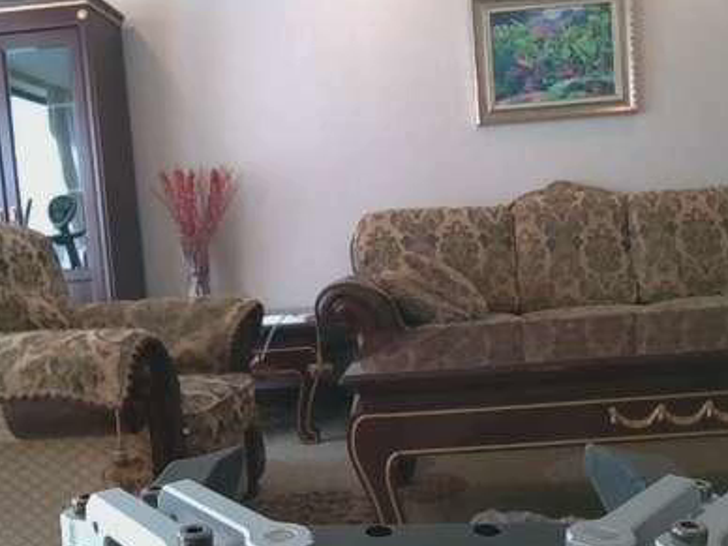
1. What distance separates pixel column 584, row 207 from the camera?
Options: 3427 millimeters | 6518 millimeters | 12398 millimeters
3427 millimeters
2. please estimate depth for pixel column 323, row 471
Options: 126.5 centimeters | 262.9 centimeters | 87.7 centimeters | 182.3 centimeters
262.9 centimeters
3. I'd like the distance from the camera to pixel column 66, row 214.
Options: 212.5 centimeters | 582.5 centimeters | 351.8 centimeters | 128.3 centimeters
351.8 centimeters
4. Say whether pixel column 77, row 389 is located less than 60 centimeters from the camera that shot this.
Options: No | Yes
No
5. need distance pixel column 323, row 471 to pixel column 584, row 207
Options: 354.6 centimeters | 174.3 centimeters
174.3 centimeters
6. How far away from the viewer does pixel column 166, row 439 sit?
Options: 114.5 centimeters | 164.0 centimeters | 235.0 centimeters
164.0 centimeters
